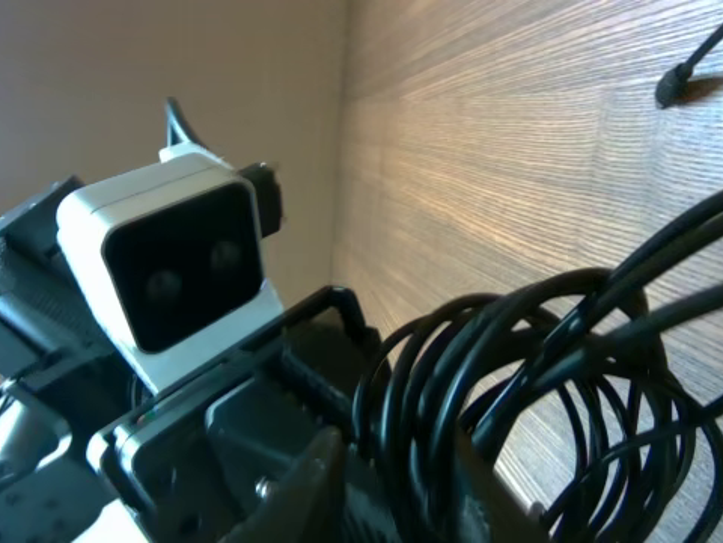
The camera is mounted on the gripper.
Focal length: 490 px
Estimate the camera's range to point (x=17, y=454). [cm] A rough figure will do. 21 centimeters
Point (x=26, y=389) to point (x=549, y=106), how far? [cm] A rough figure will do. 29 centimeters
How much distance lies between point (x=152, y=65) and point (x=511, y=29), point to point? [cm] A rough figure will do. 61 centimeters
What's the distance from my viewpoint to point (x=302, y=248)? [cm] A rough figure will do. 87 centimeters
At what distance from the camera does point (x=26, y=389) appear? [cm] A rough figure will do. 21 centimeters
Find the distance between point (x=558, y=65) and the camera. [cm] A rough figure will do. 26 centimeters
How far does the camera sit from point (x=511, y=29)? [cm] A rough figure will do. 31 centimeters
